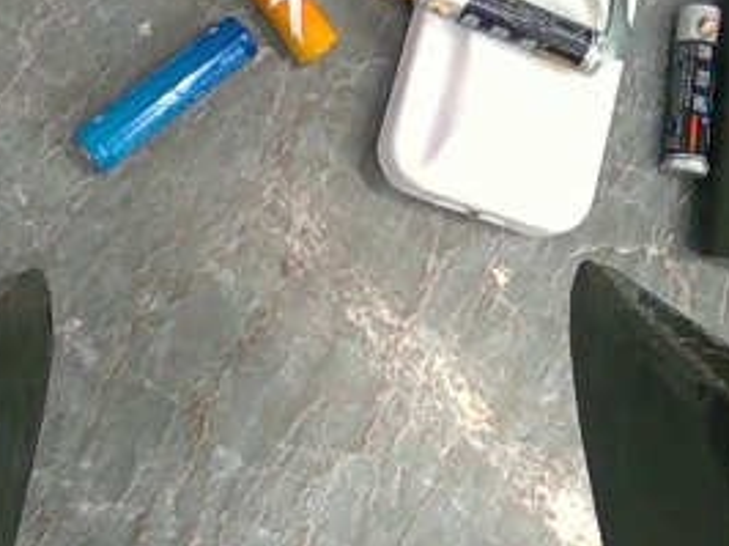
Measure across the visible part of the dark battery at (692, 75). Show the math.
Physical size ~ 4.2 cm
Endpoints: (684, 173), (698, 4)
Apparent size = sqrt((698 - 684)**2 + (173 - 4)**2) = 170 px
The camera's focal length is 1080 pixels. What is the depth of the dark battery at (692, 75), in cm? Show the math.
Distance = focal length * physical size / apparent size = 1080 * 4.2 / 170 = 26.7 cm
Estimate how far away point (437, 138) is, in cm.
22.9
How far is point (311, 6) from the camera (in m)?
0.233
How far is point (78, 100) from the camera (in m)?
0.226
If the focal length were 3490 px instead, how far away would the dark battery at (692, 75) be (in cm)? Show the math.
Distance = focal length * physical size / apparent size = 3490 * 4.2 / 170 = 86.2 cm
